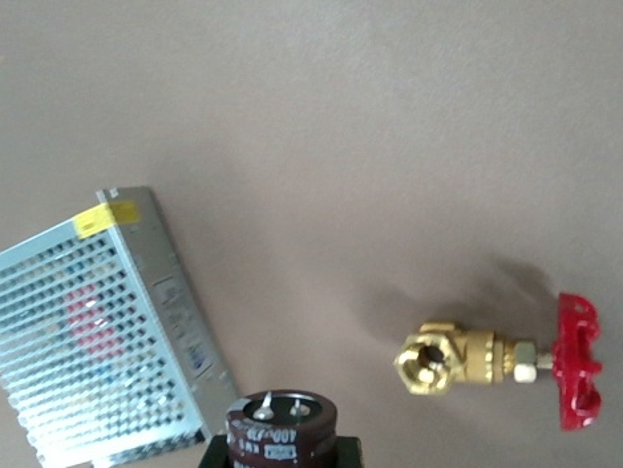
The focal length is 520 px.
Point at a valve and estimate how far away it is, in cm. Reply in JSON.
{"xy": [443, 355], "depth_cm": 21.2}
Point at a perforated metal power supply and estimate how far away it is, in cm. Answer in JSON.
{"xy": [87, 319], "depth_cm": 23.5}
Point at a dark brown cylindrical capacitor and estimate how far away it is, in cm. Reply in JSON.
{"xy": [280, 430], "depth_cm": 13.0}
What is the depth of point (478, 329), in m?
0.23
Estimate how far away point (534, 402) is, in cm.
23.0
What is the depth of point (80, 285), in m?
0.23
